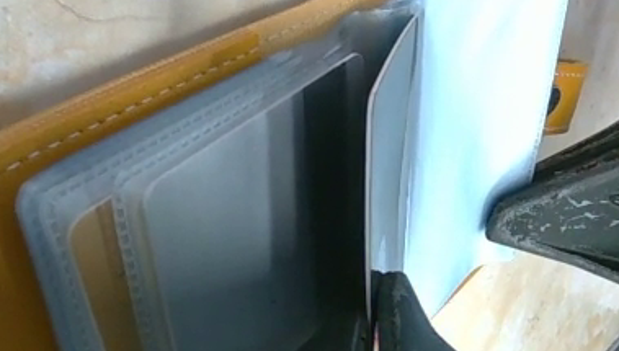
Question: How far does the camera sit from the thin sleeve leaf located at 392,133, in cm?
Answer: The depth is 14.7 cm.

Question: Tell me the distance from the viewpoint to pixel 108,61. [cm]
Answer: It's roughly 10.1 cm from the lens.

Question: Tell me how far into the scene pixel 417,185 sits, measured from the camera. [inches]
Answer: Around 6.5 in.

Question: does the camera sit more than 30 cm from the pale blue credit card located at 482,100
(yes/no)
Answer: no

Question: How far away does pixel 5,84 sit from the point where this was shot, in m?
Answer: Pixel 5,84 sits about 0.091 m away.

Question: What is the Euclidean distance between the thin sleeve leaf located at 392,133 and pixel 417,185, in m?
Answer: Approximately 0.021 m.

